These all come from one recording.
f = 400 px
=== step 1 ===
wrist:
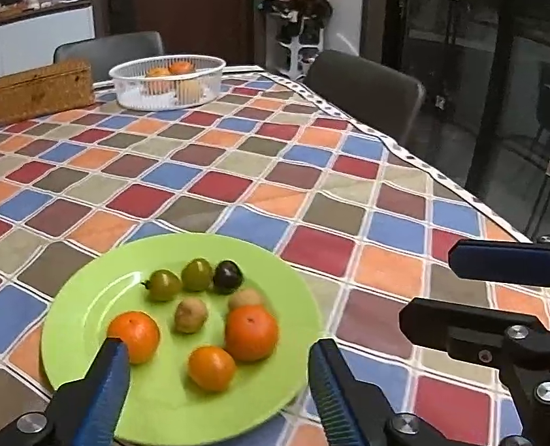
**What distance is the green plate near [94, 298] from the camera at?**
Approx. 31.4 cm

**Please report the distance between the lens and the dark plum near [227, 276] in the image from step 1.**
Approx. 33.5 cm

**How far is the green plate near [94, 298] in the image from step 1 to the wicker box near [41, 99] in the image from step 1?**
Approx. 67.0 cm

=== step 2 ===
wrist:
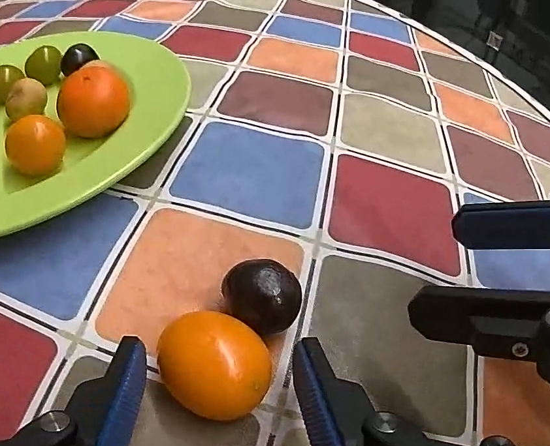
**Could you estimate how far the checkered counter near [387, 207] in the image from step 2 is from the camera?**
Approx. 19.8 cm

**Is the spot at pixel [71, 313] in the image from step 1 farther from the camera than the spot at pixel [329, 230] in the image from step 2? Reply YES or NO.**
YES

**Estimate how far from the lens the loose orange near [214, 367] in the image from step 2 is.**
Approx. 10.5 cm

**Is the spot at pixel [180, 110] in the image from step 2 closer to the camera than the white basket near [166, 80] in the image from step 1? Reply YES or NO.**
YES

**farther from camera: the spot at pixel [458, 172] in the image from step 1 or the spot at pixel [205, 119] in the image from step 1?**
The spot at pixel [458, 172] in the image from step 1

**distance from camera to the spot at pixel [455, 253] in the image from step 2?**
Approx. 18.4 cm

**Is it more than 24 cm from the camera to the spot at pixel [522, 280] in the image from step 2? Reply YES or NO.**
NO

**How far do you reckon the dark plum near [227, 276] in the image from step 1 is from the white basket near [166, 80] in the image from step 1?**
Approx. 53.7 cm

